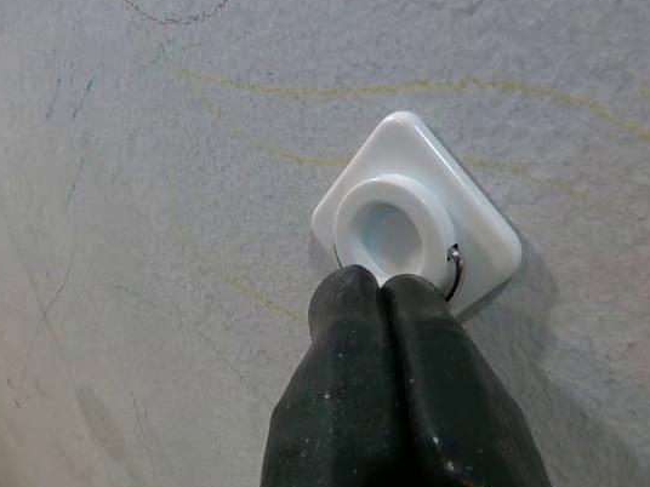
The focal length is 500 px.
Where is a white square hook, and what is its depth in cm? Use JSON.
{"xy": [412, 230], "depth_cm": 11.2}
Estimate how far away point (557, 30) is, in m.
0.087
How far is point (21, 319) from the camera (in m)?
0.374
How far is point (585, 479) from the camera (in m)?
0.113
